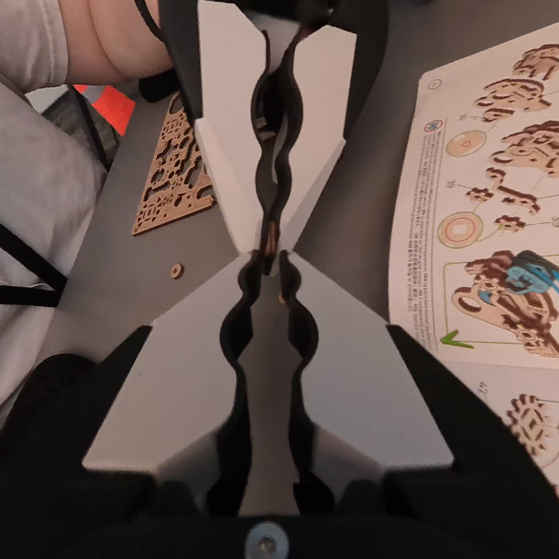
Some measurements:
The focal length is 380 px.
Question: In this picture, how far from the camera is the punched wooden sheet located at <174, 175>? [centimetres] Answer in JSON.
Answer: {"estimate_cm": 31.3}

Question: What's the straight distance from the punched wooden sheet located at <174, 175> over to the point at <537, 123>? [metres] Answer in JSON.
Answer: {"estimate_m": 0.252}

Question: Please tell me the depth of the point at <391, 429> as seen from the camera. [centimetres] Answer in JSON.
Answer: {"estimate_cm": 7.0}

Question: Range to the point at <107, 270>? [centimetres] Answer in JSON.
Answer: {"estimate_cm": 32.4}

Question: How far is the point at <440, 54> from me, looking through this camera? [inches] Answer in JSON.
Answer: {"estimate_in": 7.9}

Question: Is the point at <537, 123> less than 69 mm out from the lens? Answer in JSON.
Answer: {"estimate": false}

